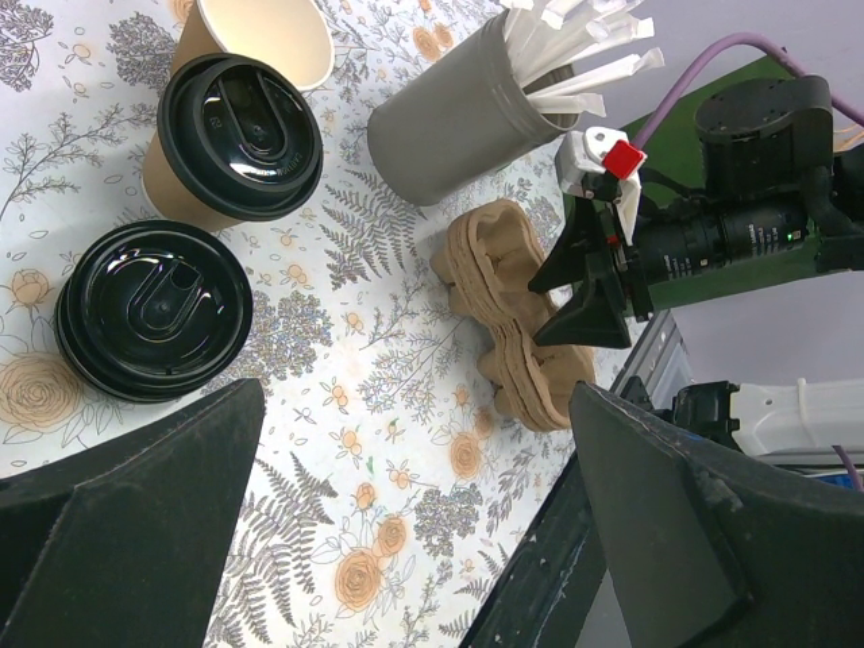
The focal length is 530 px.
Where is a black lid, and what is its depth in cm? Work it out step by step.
Position in the image: (154, 307)
Opposite edges: (86, 379), (220, 244)
Span in the image = √((220 - 86)² + (379 - 244)²) = 190 px
True span ≈ 9.6 cm
Distance = focal length × true span / span in the image = 530 × 9.6 / 190 = 26.8 cm
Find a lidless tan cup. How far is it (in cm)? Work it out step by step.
Position in the image: (284, 34)
Opposite edges: (184, 28), (333, 48)
Span in the image = √((333 - 184)² + (48 - 28)²) = 150 px
True span ≈ 9.0 cm
Distance = focal length × true span / span in the image = 530 × 9.0 / 150 = 31.8 cm
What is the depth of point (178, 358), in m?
0.28
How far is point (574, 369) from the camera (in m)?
0.52
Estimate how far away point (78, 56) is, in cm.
32.2
